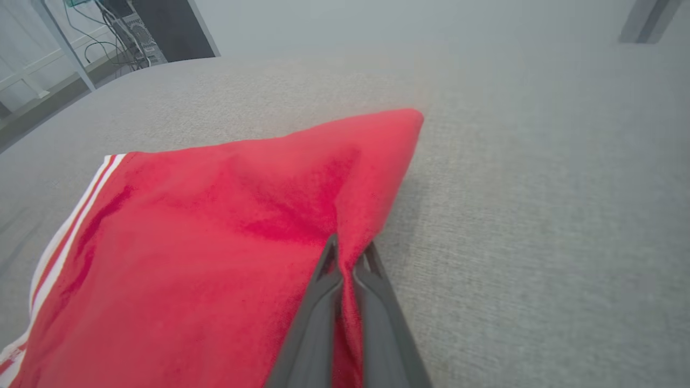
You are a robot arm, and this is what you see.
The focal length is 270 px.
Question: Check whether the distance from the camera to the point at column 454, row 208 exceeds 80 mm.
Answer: Yep

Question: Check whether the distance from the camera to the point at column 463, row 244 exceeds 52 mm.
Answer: Yep

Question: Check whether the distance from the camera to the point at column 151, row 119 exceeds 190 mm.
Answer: Yep

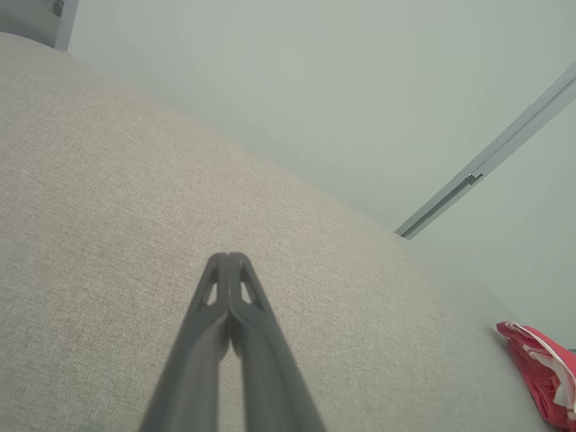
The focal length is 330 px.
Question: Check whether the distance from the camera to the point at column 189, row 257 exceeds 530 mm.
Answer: Nope

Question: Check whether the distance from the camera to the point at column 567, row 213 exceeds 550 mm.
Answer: Yep

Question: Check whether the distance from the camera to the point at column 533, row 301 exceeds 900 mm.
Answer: Yep

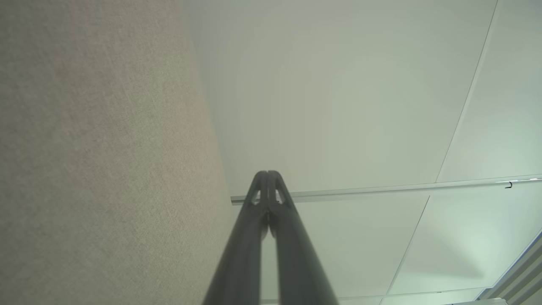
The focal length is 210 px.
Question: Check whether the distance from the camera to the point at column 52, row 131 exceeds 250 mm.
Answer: Nope

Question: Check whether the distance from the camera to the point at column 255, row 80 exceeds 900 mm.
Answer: Nope

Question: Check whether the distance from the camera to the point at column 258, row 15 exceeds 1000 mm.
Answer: Nope

